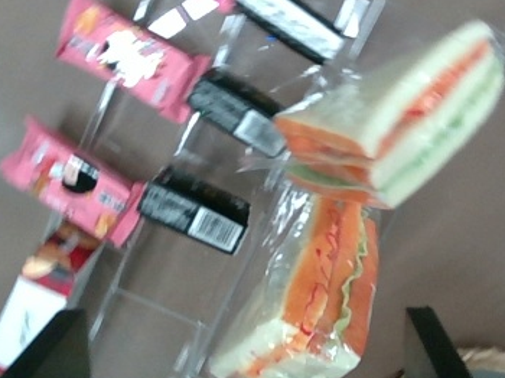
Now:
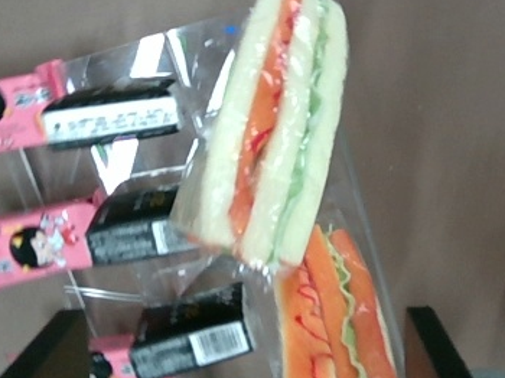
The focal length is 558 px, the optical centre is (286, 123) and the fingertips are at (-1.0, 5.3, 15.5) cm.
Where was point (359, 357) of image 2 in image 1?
[350, 306]
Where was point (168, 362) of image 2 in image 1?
[169, 213]
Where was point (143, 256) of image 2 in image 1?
[222, 126]
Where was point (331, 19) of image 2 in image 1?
[495, 80]
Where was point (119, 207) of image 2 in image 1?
[229, 79]
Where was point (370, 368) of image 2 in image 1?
[353, 317]
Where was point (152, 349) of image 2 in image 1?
[167, 194]
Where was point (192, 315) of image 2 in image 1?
[209, 195]
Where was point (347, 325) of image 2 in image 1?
[349, 281]
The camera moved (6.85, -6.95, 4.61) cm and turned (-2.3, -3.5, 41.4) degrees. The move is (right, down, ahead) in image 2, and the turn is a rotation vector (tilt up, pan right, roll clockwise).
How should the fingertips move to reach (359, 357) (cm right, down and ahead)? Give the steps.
Same point in image 1: (350, 306)
Lens distortion: small
Without the rotation = (350, 306) rotated by (2.3, 3.5, -41.4) degrees = (480, 186)
Disparity in y = 186 - 357 = -171 px
Pixels from centre = 186 - 123 = 63 px
Depth = (focal length × move down - pixels from centre × move ahead) / disparity = (558 × (-6.95) - 63 × 4.61) / (-171) = (-3878.1 - 290.43) / (-171) = -4168.53 / (-171) = 24.4 cm
Right of the camera = (x - centre x) × depth / focal length = (359 - 286) × 24.4 / 558 = 3.2 cm
Down from the camera = (y - centre y) × depth / focal length = (357 - 123) × 24.4 / 558 = 10.2 cm
Offset = (right, down, depth) - fingertips = (3.2, 10.2, 24.4) - (-1.0, 5.3, 15.5) = (4.2, 4.9, 8.9) cm
Would closing now pinch that exact spot? no
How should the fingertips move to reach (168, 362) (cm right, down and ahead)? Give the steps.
Same point in image 1: (169, 213)
Lens distortion: small
Without the rotation = (169, 213) rotated by (2.3, 3.5, -41.4) degrees = (281, 234)
Disparity in y = 234 - 362 = -128 px
Pixels from centre = 234 - 123 = 111 px
Depth = (focal length × move down - pixels from centre × move ahead) / disparity = (558 × (-6.95) - 111 × 4.61) / (-128) = (-3878.1 - 511.71) / (-128) = -4389.81 / (-128) = 34.3 cm
Right of the camera ≈ -7.3 cm
Down from the camera ≈ 14.9 cm
Offset = (right, down, depth) - fingertips = (-7.3, 14.9, 34.3) - (-1.0, 5.3, 15.5) = (-6.3, 9.6, 18.8) cm
Would closing now pinch that exact spot? no
